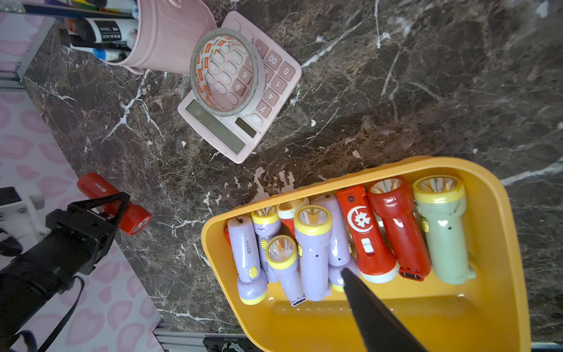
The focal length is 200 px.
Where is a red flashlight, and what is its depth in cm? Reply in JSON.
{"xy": [390, 193], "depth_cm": 21.2}
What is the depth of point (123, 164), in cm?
41.2
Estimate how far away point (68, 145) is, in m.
0.467
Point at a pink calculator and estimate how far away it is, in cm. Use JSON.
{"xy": [245, 76], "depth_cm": 26.4}
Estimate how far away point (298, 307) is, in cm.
33.1
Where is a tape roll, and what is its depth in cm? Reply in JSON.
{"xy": [221, 37], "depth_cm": 23.8}
